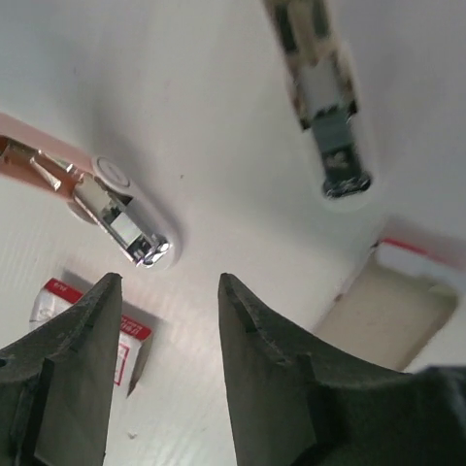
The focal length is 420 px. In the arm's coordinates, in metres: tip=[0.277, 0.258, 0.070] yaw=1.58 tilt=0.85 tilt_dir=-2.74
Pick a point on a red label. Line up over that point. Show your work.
Red label: pixel (54, 285)
Spot straight below the gripper: (221, 253)
Gap right in the image ≈ -0.092 m
Gap up in the image ≈ -0.022 m
Image right, in the arm's axes = (cos(yaw), sin(yaw)) = (cos(1.58), sin(1.58)) = (-0.009, 1.000)
Image up, in the arm's axes = (-sin(yaw), cos(yaw)) = (-1.000, -0.009)
Move = gap right × image right + gap up × image up = -0.092 × (-0.009, 1.000) + (-0.022) × (-1.000, -0.009) = (0.023, -0.092) m
Goal = tip + move = (0.277, 0.258) + (0.023, -0.092) = (0.300, 0.166) m
Length of the move = √(0.023² + (-0.092)²) = 0.095 m
Lined up already (within 0.02 m)? 0.095 ≥ 0.02, so no
